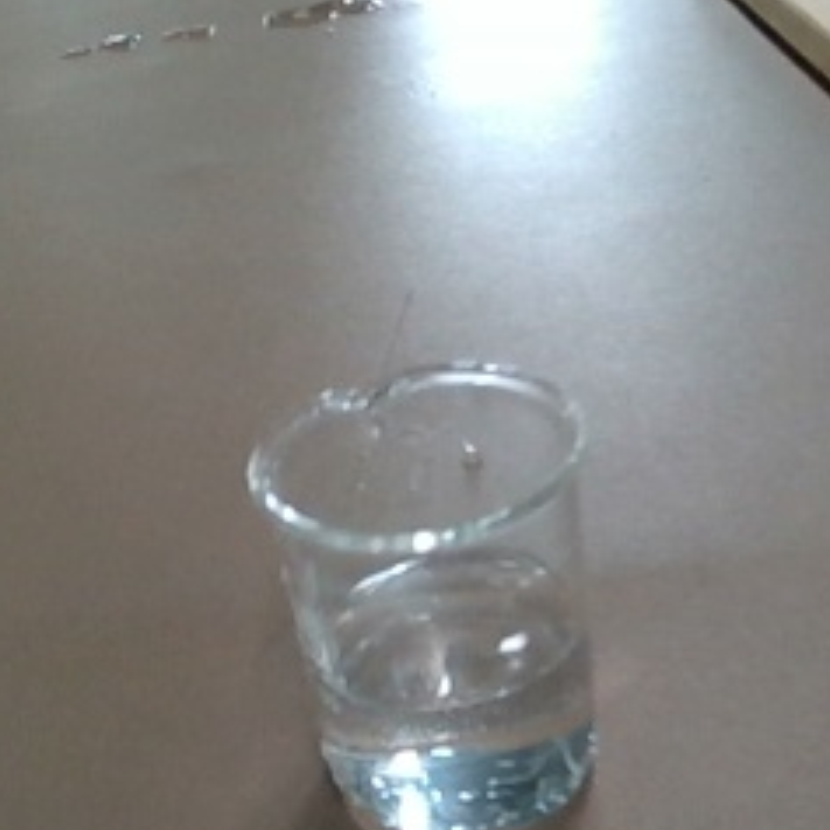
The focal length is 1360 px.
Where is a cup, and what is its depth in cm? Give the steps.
Location: (422, 495)
Edge pixels: (303, 648), (580, 576)
Span in pixels = √((580 − 303)² + (648 − 576)²) = 286 px
Physical span ≈ 4.3 cm
Distance from the camera = focal length × physical span ÷ span in pixels = 1360 × 4.3 ÷ 286 = 20.4 cm
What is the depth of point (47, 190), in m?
0.500
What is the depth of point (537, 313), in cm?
35.9
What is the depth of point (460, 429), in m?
0.211
